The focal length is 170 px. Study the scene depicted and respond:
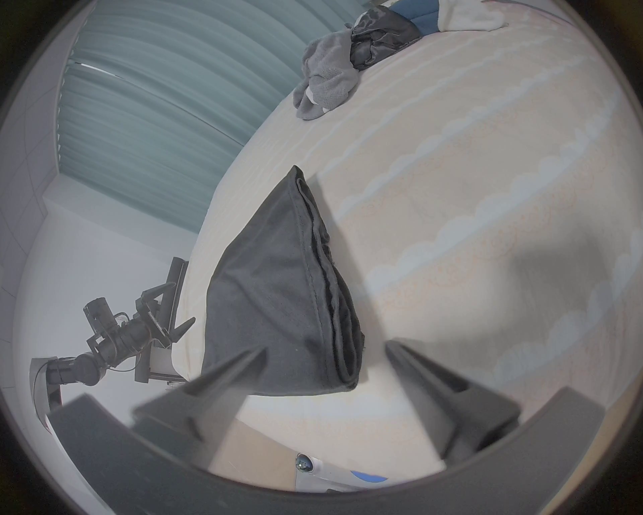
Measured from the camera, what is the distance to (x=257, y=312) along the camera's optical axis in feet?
0.626

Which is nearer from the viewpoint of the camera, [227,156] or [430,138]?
[430,138]

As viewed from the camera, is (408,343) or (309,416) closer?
(408,343)

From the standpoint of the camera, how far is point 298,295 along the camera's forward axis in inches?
5.97

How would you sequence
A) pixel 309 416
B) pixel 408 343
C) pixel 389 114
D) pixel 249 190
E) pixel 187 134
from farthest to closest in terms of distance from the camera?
pixel 187 134 → pixel 249 190 → pixel 389 114 → pixel 309 416 → pixel 408 343

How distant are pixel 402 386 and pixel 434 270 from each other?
0.069m

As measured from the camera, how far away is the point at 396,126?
0.144m

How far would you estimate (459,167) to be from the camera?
93 millimetres

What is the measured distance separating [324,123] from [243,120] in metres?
1.474

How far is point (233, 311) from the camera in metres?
0.232

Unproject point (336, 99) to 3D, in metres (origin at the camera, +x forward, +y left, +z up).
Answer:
(0.236, -0.027, 0.276)

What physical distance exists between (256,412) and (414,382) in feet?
0.611

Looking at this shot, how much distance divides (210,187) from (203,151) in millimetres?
453

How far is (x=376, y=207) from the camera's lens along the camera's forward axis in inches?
5.28

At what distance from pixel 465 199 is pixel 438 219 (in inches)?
0.90

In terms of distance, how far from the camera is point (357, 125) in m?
0.189

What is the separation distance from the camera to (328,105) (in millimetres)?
251

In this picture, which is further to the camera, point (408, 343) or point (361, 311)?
point (361, 311)

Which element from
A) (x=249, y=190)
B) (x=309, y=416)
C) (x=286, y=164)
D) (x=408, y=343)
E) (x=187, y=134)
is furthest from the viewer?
(x=187, y=134)

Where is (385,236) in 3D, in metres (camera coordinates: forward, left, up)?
(0.121, -0.047, 0.016)

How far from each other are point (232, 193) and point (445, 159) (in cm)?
67.6

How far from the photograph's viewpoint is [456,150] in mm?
96

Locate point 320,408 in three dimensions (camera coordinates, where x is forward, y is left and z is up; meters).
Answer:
(0.105, 0.000, -0.112)
